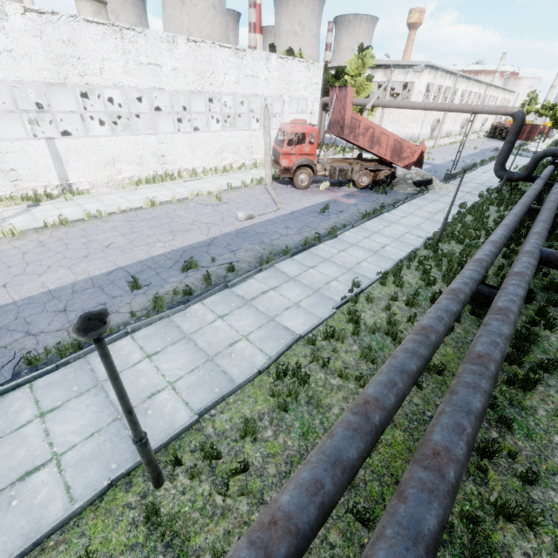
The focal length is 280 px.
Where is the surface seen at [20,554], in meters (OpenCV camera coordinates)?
(-3.27, 3.48, 3.53)

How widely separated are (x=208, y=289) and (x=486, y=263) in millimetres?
8440

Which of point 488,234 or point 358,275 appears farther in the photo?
point 488,234

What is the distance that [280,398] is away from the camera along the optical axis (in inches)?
223

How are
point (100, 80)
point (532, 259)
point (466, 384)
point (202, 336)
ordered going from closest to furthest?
point (466, 384)
point (202, 336)
point (532, 259)
point (100, 80)

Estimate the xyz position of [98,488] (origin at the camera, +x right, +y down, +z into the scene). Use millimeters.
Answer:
(-2664, 3103, 4129)

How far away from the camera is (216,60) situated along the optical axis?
19.0m

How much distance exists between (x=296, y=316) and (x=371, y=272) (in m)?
3.87

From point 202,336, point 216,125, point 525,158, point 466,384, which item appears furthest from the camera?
point 525,158

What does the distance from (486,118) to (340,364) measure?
3574 inches

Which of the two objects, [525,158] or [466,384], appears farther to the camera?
[525,158]

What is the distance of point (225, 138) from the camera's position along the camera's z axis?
21875 millimetres

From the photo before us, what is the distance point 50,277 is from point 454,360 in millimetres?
11840

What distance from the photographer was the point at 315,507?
3156 mm

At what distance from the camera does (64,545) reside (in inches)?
146

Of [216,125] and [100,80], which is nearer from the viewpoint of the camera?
[100,80]

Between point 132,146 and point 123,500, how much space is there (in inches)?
747

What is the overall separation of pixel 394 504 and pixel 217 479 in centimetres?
265

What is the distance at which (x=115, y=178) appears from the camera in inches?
690

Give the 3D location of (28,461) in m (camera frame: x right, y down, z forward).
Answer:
(-4.03, 2.93, 4.48)

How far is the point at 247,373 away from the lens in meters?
6.14

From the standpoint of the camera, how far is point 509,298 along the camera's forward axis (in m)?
6.79

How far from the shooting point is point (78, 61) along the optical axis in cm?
1418
